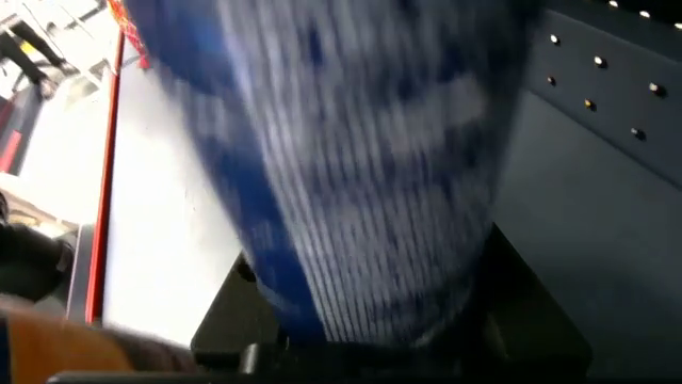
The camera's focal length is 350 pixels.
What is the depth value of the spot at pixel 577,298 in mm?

136 mm

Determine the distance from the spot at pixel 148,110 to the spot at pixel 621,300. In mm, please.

390 mm

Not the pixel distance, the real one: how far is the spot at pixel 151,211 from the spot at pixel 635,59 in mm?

293 mm

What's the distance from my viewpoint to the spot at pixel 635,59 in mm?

134 mm

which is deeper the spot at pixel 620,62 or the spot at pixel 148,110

the spot at pixel 148,110

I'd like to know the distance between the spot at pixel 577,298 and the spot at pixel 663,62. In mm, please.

93 mm

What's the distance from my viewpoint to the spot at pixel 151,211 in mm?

261 mm

